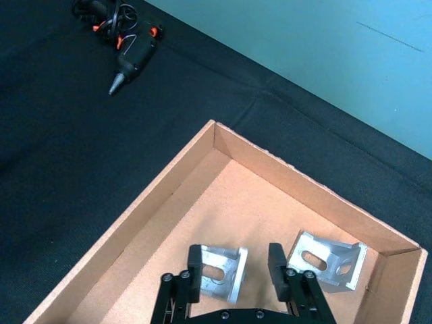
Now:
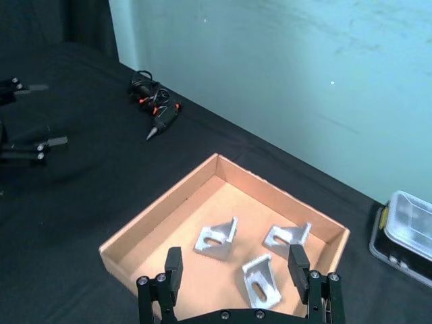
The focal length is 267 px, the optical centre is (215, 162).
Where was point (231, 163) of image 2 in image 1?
[236, 136]
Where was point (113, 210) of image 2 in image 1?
[62, 222]
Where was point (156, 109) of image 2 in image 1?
[120, 39]
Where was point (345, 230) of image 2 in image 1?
[421, 251]
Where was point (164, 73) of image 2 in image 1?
out of view
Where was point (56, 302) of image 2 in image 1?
out of view
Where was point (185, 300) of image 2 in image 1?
out of view
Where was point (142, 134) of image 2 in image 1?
[103, 84]
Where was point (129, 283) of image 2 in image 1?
out of view
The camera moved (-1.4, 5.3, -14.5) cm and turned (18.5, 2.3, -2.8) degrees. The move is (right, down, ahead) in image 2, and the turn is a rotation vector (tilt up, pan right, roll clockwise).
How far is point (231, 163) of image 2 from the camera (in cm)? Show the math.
Match in image 1: (236, 136)
Lens distortion: small
With the camera's turn undone = (236, 136) rotated by (-18.5, -2.3, 2.8) degrees = (225, 224)
Shift in y = 224 - 163 = 61 px
Pixels from centre = 224 - 162 = 62 px
Depth = (focal length * move down - pixels from centre * move ahead) / shift = (267 * 5.3 - 62 * (-14.5)) / 61 = (1415.1 - (-899)) / 61 = 2314.1 / 61 = 37.9 cm
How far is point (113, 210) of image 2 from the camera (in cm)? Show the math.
Match in image 1: (62, 222)
Lens distortion: small
With the camera's turn undone = (62, 222) rotated by (-18.5, -2.3, 2.8) degrees = (19, 317)
Shift in y = 317 - 210 = 107 px
Pixels from centre = 317 - 162 = 155 px
Depth = (focal length * move down - pixels from centre * move ahead) / shift = (267 * 5.3 - 155 * (-14.5)) / 107 = (1415.1 - (-2247.5)) / 107 = 3662.6 / 107 = 34.2 cm
